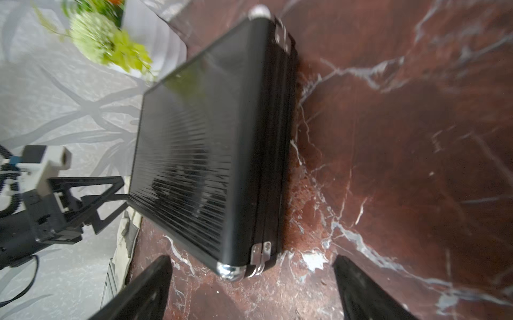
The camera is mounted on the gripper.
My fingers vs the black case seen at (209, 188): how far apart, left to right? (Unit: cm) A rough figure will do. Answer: 4 centimeters left
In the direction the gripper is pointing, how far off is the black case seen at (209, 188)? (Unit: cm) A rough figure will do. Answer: 6 centimeters
